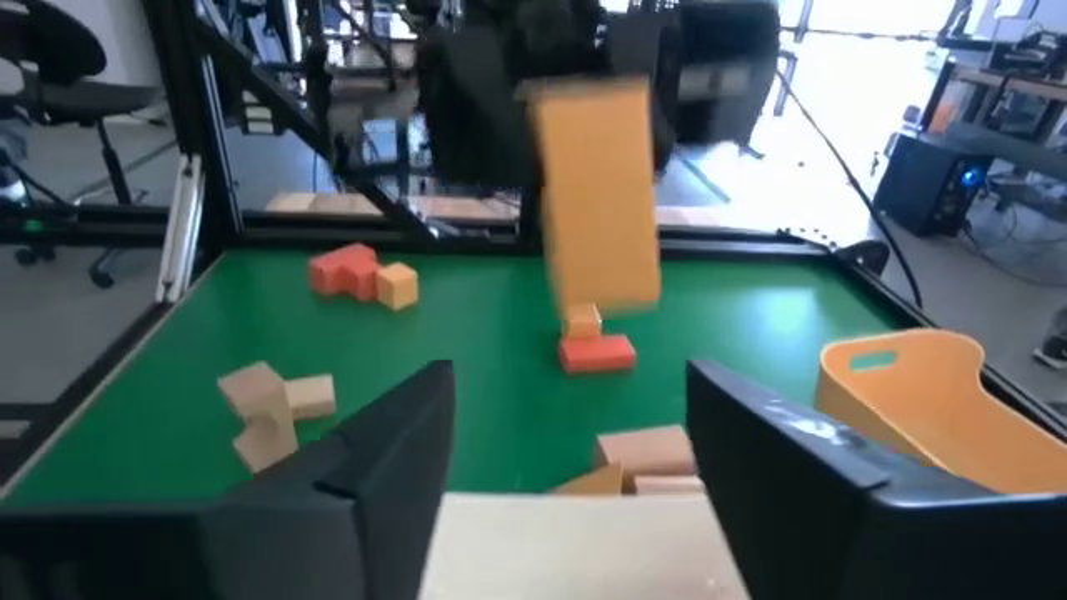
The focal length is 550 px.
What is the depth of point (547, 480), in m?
0.350
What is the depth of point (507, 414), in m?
0.402
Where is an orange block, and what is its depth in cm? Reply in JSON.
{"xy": [591, 355], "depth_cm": 44.8}
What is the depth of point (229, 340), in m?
0.454
